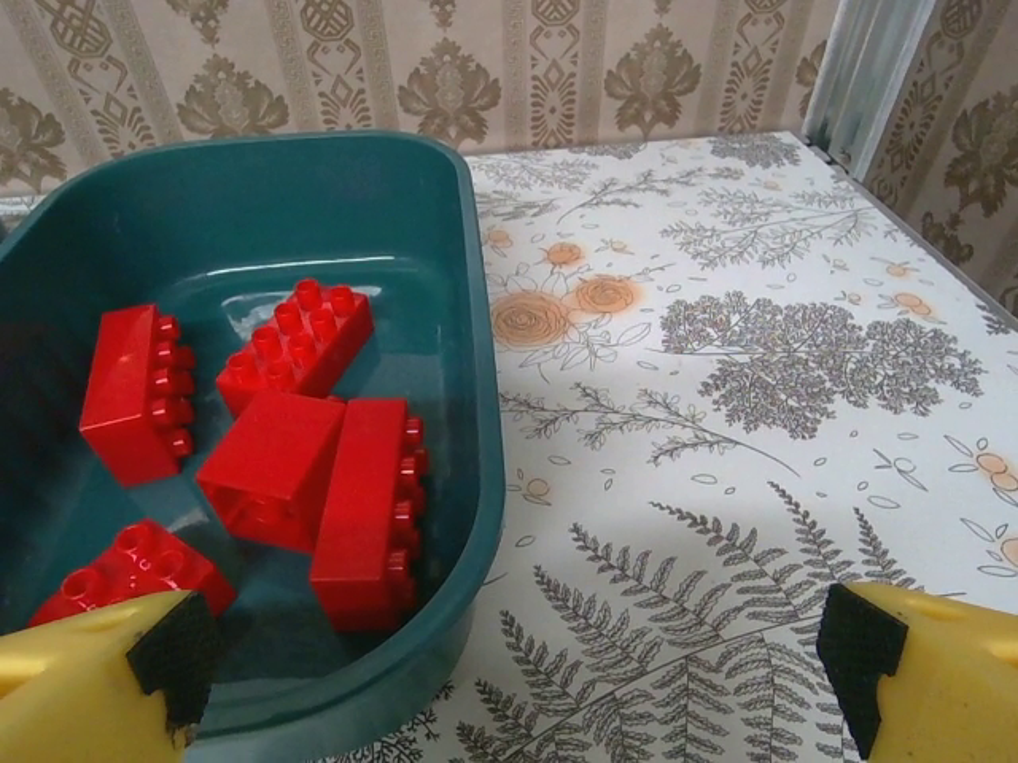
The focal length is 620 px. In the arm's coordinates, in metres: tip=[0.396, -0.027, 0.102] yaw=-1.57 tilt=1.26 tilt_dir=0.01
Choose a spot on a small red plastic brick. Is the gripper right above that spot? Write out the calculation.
Small red plastic brick: at (263, 480)
Going straight down, the gripper lands: below the picture
Gap right in the picture ≈ -0.075 m
Gap up in the picture ≈ 0.068 m
Picture right, in the arm's axes = (cos(yaw), sin(yaw)) = (cos(-1.57), sin(-1.57)) = (0.001, -1.000)
Picture up, in the arm's axes = (-sin(yaw), cos(yaw)) = (1.000, 0.001)
Move = gap right * picture right + gap up * picture up = -0.075 * (0.001, -1.000) + 0.068 * (1.000, 0.001) = (0.068, 0.075) m
New position = tip + move = (0.396, -0.027) + (0.068, 0.075) = (0.464, 0.048) m
Distance to move = sqrt(0.068^2 + 0.075^2) = 0.101 m
Lined up (within 0.02 m)? 0.101 >= 0.02, so no
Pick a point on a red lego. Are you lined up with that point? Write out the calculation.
Red lego: at (303, 350)
Going straight down, the gripper lands: below the picture
Gap right in the picture ≈ -0.080 m
Gap up in the picture ≈ 0.133 m
Picture right, in the arm's axes = (cos(yaw), sin(yaw)) = (cos(-1.57), sin(-1.57)) = (0.001, -1.000)
Picture up, in the arm's axes = (-sin(yaw), cos(yaw)) = (1.000, 0.001)
Move = gap right * picture right + gap up * picture up = -0.080 * (0.001, -1.000) + 0.133 * (1.000, 0.001) = (0.133, 0.080) m
New position = tip + move = (0.396, -0.027) + (0.133, 0.080) = (0.529, 0.053) m
Distance to move = sqrt(0.133^2 + 0.080^2) = 0.155 m
Lined up (within 0.02 m)? 0.155 >= 0.02, so no
